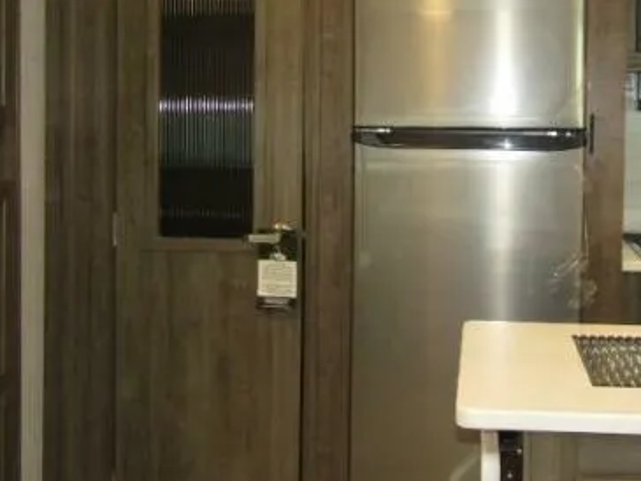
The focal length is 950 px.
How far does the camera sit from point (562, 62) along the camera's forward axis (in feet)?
8.43

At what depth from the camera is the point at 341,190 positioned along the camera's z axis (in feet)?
8.92

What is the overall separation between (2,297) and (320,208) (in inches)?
36.7

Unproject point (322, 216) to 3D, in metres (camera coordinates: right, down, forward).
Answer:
(0.01, -0.07, 2.73)

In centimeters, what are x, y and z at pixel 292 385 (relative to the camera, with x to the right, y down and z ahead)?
(-7, 41, 282)

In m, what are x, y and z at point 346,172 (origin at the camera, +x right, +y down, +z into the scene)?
(0.08, -0.19, 2.71)

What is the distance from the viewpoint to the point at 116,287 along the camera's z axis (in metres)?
2.88

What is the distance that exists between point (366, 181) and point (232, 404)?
0.76 meters

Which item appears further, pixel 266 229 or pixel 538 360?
pixel 266 229

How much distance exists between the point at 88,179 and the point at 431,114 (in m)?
1.01

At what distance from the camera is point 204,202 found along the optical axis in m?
2.81

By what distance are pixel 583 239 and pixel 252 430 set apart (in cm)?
111

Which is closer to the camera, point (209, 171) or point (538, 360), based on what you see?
point (538, 360)

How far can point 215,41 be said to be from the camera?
9.00 ft

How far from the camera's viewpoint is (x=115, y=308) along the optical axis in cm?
289

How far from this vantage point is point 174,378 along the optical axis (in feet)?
9.45

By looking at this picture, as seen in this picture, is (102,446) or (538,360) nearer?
(538,360)

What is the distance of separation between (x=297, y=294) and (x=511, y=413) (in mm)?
1444

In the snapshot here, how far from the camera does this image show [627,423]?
134 centimetres

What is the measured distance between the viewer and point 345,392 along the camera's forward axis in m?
2.79

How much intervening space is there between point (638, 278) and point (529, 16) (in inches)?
32.5
